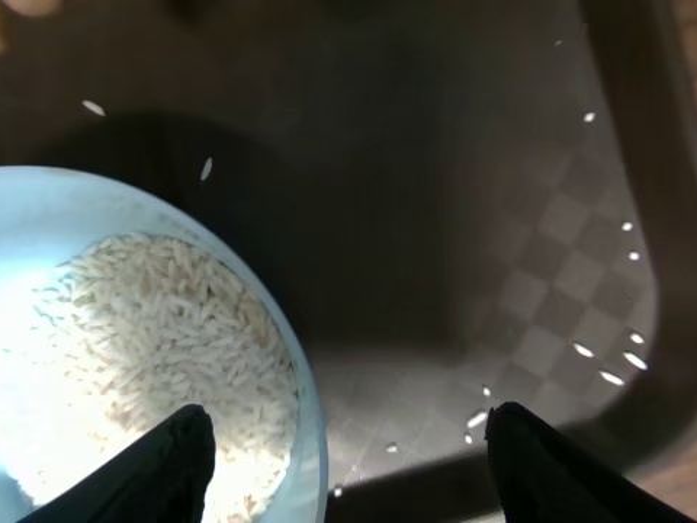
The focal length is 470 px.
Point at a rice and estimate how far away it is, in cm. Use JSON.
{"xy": [157, 340], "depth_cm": 12.5}
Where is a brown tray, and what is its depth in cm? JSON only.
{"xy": [421, 196], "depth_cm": 13.6}
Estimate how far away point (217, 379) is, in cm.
12.4
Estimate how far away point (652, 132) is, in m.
0.128
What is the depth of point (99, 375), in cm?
12.7
